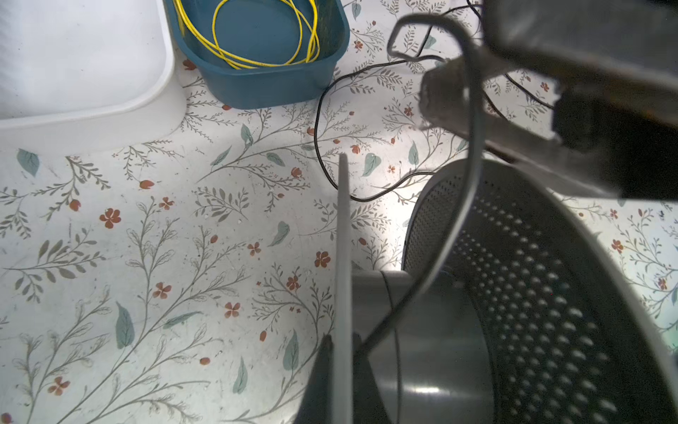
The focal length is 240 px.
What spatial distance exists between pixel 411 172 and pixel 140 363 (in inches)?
12.51

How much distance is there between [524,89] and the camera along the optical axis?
1.242 ft

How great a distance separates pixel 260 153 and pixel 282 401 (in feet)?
0.74

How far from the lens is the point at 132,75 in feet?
0.83

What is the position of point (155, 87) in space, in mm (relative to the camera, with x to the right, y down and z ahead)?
(-148, -93, 191)

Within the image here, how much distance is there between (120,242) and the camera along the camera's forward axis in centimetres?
21.4

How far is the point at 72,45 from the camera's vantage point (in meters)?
0.25

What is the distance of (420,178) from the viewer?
0.30 metres

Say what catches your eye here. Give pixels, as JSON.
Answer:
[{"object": "yellow cable", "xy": [264, 63]}]

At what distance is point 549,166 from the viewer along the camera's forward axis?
90 mm

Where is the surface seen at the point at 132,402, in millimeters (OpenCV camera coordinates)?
(-164, 140, 188)

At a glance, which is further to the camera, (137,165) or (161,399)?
(137,165)

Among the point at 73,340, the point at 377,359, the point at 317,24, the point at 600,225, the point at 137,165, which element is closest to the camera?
the point at 377,359

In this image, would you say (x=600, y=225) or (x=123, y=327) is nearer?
(x=123, y=327)

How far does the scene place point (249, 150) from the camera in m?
0.26

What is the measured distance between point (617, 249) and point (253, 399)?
49.0cm

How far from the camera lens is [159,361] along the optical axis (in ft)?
0.65

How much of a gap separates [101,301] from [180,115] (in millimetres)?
171
